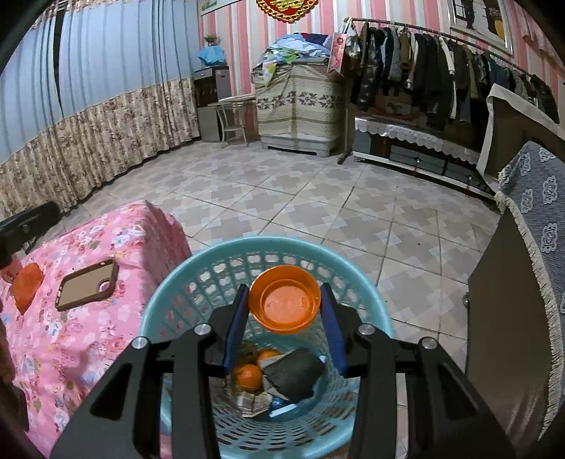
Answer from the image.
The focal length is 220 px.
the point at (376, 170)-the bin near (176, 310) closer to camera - The bin near (176, 310).
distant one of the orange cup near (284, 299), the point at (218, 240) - The point at (218, 240).
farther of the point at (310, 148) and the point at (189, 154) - The point at (189, 154).
